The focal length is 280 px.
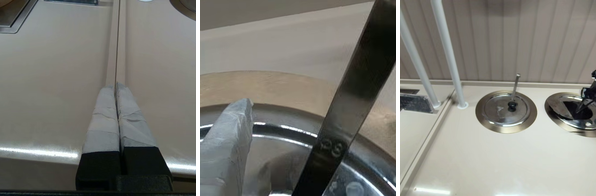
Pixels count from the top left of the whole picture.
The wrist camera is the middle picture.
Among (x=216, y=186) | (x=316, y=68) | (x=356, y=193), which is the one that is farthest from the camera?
(x=316, y=68)

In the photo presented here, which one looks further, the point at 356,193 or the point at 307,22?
the point at 307,22

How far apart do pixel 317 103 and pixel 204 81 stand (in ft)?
0.235

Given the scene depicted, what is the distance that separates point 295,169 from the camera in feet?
0.509

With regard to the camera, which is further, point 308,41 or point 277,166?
point 308,41

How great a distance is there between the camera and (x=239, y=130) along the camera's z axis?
0.097m

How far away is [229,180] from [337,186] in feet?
0.266

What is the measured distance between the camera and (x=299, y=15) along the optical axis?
0.209 m

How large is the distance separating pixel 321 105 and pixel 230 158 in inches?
3.73

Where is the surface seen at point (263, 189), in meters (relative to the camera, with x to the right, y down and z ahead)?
(-0.019, 0.050, 0.151)

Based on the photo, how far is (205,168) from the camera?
79 mm

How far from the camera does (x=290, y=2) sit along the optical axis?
201mm

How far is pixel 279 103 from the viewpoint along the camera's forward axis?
0.565 feet

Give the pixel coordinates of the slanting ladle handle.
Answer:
[366,68]

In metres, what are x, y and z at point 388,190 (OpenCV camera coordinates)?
(0.049, 0.049, 0.146)

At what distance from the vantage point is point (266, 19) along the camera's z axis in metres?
0.207

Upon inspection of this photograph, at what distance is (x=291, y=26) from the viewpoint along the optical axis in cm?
20.5

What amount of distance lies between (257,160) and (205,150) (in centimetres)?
7.4
